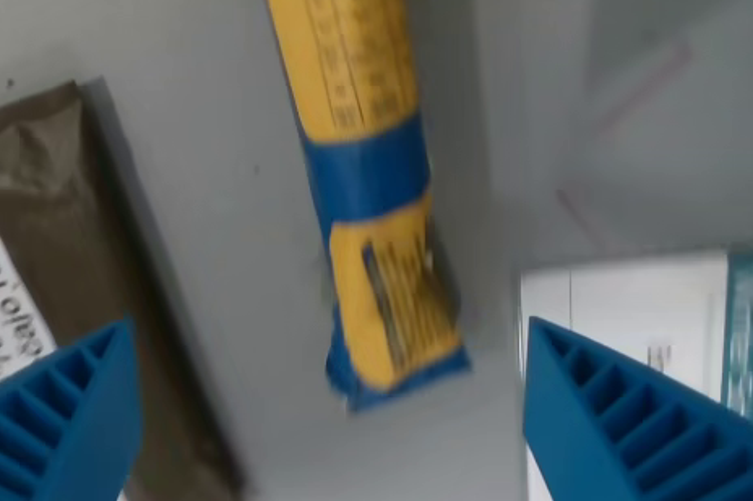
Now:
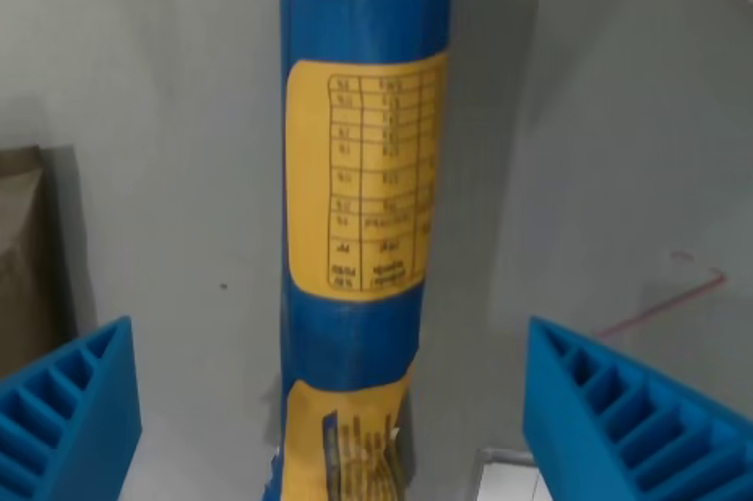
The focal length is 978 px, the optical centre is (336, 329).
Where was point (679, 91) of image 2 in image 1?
out of view
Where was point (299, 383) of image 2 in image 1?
[334, 224]
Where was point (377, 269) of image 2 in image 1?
[372, 103]
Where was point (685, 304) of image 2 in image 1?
[661, 83]
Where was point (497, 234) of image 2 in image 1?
[478, 62]
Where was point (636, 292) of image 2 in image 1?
[615, 84]
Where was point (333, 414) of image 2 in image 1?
[368, 243]
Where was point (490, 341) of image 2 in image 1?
[497, 162]
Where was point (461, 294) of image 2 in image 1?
[461, 125]
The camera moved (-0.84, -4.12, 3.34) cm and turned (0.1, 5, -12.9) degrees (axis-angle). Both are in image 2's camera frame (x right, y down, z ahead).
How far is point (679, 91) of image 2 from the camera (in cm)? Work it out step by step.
Same point in image 1: out of view, so can't triangulate
Depth: about 22.2 cm
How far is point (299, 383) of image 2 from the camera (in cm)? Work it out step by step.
Same point in image 1: (334, 224)
Lens distortion: small
Corrected for the turn = (334, 224) rotated by (-0.1, -5, 12.9) degrees = (273, 218)
Shift in y = 218 - 383 = -165 px
Pixels from centre = 218 - 329 = -111 px
Depth = (focal length * move down - pixels from centre * move ahead) / shift = (978 * (-4.12) - (-111) * 3.34) / (-165) = (-4029.36 - (-370.74)) / (-165) = -3658.62 / (-165) = 22.2 cm
